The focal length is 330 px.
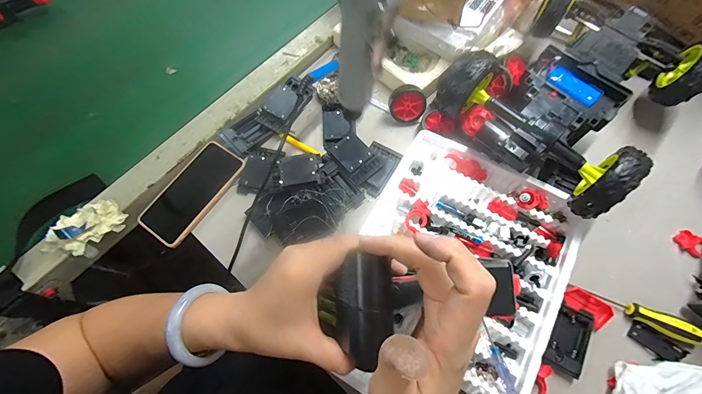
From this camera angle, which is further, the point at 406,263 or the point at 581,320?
the point at 581,320

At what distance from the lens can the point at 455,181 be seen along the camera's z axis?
47.6 centimetres

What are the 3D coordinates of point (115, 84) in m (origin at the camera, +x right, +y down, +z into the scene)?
(-0.414, -0.198, 0.576)

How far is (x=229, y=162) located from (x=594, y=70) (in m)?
0.55

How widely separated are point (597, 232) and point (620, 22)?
320 mm

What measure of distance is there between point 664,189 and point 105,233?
0.82 meters

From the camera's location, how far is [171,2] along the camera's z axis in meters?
0.64

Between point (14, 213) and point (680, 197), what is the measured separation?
1.01 m

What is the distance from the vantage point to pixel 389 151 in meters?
0.52

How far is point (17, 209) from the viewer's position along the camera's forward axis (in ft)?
1.67

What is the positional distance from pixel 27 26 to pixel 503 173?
0.93 meters

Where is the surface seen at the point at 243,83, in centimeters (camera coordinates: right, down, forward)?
(-18.4, -19.5, 56.2)

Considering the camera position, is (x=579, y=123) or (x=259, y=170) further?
(x=259, y=170)

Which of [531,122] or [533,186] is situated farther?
[533,186]

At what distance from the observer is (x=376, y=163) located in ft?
1.62

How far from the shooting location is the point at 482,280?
15.9 centimetres

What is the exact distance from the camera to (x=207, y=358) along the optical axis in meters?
0.30

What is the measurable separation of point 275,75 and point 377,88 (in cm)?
17.8

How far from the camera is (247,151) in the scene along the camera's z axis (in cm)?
51.9

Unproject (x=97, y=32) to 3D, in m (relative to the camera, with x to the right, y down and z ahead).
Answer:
(-0.494, -0.321, 0.639)

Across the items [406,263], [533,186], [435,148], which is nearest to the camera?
[406,263]

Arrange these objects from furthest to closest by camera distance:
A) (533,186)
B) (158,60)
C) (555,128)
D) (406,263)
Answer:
(158,60), (533,186), (555,128), (406,263)

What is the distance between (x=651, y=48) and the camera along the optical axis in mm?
475
